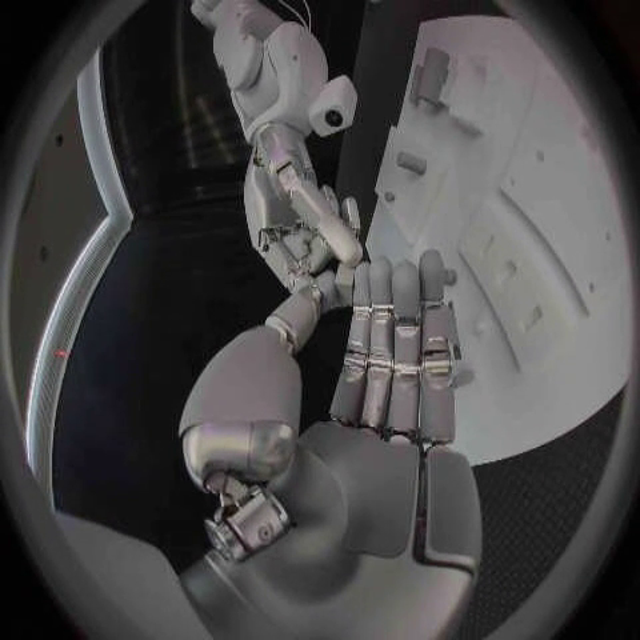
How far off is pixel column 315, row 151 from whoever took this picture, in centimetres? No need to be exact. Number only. 99
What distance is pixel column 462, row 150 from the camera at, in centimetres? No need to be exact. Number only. 13
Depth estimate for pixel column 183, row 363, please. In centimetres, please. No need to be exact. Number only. 64
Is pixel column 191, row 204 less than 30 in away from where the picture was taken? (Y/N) N.
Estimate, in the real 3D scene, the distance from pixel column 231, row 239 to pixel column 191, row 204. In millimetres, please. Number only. 697
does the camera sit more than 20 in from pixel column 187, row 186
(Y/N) Y.
